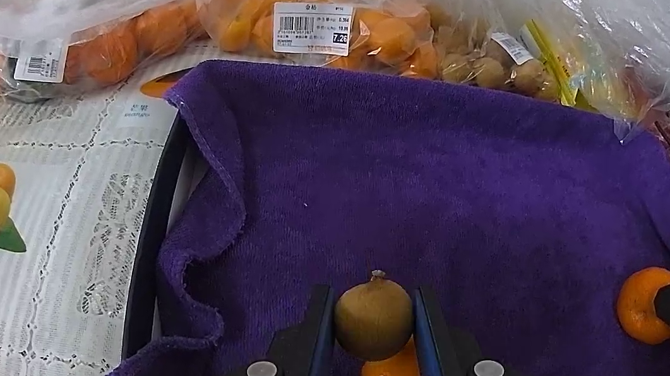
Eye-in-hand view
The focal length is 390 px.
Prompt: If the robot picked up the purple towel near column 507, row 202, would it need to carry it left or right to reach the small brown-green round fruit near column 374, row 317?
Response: left

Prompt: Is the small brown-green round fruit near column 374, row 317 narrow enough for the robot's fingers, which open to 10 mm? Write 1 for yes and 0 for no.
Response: 0

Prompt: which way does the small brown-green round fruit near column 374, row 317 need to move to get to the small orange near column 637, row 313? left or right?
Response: right

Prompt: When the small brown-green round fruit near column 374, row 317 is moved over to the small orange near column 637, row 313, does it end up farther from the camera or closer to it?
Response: farther

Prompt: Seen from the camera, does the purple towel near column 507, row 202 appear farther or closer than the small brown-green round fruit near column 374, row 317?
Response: farther

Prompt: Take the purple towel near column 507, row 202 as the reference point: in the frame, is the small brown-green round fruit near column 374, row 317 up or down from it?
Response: down

